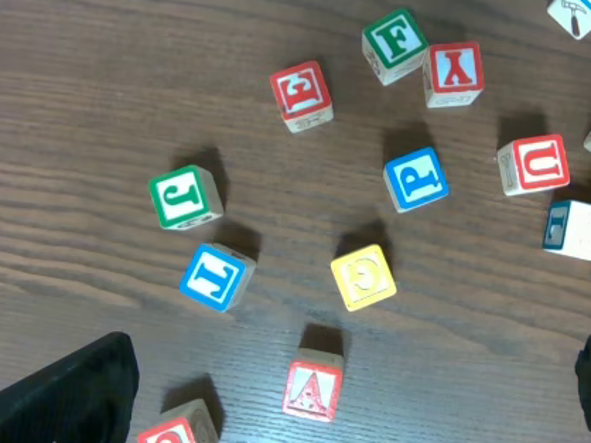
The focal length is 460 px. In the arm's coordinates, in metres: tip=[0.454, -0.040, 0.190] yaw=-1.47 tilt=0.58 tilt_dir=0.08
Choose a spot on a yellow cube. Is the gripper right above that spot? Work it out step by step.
Yellow cube: pixel (359, 268)
Spot straight below the gripper: (346, 292)
Error right in the picture ~ 0.007 m
Error up in the picture ~ 0.013 m
Picture right, in the arm's axes = (cos(yaw), sin(yaw)) = (cos(-1.47), sin(-1.47)) = (0.101, -0.995)
Picture up, in the arm's axes = (-sin(yaw), cos(yaw)) = (0.995, 0.101)
Move = error right * picture right + error up * picture up = 0.007 * (0.101, -0.995) + 0.013 * (0.995, 0.101) = (0.014, -0.006) m
Goal = tip + move = (0.454, -0.040) + (0.014, -0.006) = (0.468, -0.046) m
Length of the move = sqrt(0.014**2 + (-0.006)**2) = 0.015 m
Lined up (within 0.02 m)? 0.015 < 0.02, so yes
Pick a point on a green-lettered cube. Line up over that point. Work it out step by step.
Green-lettered cube: pixel (184, 188)
Spot straight below the gripper: (346, 292)
Error right in the picture ~ -0.095 m
Error up in the picture ~ 0.058 m
Picture right, in the arm's axes = (cos(yaw), sin(yaw)) = (cos(-1.47), sin(-1.47)) = (0.101, -0.995)
Picture up, in the arm's axes = (-sin(yaw), cos(yaw)) = (0.995, 0.101)
Move = error right * picture right + error up * picture up = -0.095 * (0.101, -0.995) + 0.058 * (0.995, 0.101) = (0.048, 0.100) m
Goal = tip + move = (0.454, -0.040) + (0.048, 0.100) = (0.502, 0.060) m
Length of the move = sqrt(0.048**2 + 0.100**2) = 0.111 m
Lined up to begin with (within 0.02 m)? 0.111 >= 0.02, so no
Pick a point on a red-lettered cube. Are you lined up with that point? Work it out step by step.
Red-lettered cube: pixel (297, 82)
Spot straight below the gripper: (346, 292)
Error right in the picture ~ -0.030 m
Error up in the picture ~ 0.122 m
Picture right, in the arm's axes = (cos(yaw), sin(yaw)) = (cos(-1.47), sin(-1.47)) = (0.101, -0.995)
Picture up, in the arm's axes = (-sin(yaw), cos(yaw)) = (0.995, 0.101)
Move = error right * picture right + error up * picture up = -0.030 * (0.101, -0.995) + 0.122 * (0.995, 0.101) = (0.118, 0.042) m
Goal = tip + move = (0.454, -0.040) + (0.118, 0.042) = (0.572, 0.002) m
Length of the move = sqrt(0.118**2 + 0.042**2) = 0.125 m
Lined up (within 0.02 m)? 0.125 >= 0.02, so no
